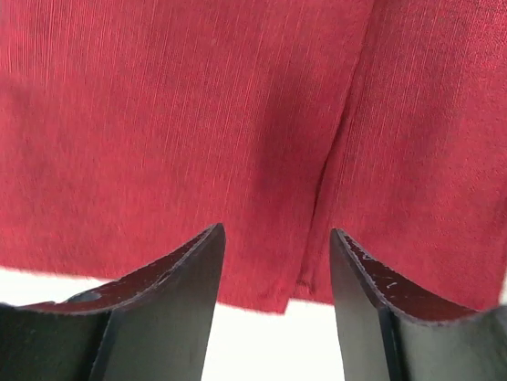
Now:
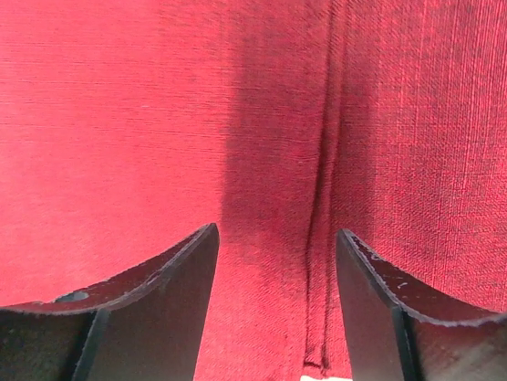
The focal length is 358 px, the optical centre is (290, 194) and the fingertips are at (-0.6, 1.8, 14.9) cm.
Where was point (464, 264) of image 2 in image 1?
[435, 211]
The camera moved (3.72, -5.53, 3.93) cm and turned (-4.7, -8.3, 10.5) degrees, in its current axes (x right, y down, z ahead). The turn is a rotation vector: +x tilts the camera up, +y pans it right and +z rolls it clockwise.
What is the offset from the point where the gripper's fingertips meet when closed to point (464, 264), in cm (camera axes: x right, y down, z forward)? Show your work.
Match in image 1: (435, 211)
Lens distortion: small
Without the rotation = (435, 211) rotated by (4.7, 8.3, -10.5) degrees = (498, 148)
Shift in y = 148 - 264 = -116 px
Pixels from centre = 148 - 194 = -46 px
Depth = (focal length × move down - pixels from centre × move ahead) / shift = (358 × (-5.53) - (-46) × 3.93) / (-116) = (-1979.74 - (-180.78)) / (-116) = -1798.96 / (-116) = 15.5 cm
Right of the camera = (x - centre x) × depth / focal length = (464 - 290) × 15.5 / 358 = 7.5 cm
Down from the camera = (y - centre y) × depth / focal length = (264 - 194) × 15.5 / 358 = 3.0 cm
Offset = (right, down, depth) - fingertips = (7.5, 3.0, 15.5) - (-0.6, 1.8, 14.9) = (8.1, 1.2, 0.6) cm
Between the fingers? no
